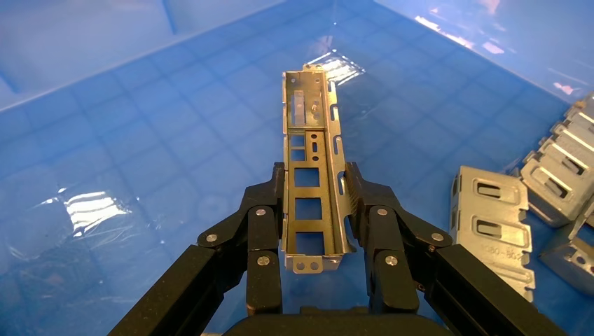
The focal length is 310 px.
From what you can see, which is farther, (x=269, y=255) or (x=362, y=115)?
(x=362, y=115)

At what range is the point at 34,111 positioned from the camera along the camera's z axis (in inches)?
8.89

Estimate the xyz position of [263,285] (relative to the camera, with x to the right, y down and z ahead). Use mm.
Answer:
(-9, 32, 85)

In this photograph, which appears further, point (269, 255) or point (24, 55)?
point (24, 55)

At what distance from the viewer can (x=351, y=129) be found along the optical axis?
219mm

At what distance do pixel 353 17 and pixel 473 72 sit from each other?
125 millimetres

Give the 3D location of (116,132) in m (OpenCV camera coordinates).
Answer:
(-0.129, -0.028, 0.216)

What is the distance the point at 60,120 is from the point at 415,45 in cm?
29.7

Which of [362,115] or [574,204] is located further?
[362,115]

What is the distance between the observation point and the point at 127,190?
7.50 inches

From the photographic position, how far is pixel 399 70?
0.256m

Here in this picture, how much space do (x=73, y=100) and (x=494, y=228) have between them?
0.298m

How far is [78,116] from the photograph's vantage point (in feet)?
0.736

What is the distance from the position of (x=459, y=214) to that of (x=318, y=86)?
11.7 cm

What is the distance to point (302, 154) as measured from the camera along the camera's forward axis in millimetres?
194

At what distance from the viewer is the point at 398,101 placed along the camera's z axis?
0.769 feet

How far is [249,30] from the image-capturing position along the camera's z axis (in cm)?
28.8

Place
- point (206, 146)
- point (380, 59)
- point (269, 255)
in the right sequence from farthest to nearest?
point (380, 59) → point (206, 146) → point (269, 255)

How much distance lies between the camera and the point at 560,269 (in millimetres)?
158

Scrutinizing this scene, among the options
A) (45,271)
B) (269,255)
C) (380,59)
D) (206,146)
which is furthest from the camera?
(380,59)

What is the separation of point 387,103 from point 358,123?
0.032 meters

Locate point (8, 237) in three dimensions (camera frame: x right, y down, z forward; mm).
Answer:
(-165, 38, 173)

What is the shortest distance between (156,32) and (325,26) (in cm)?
15.2
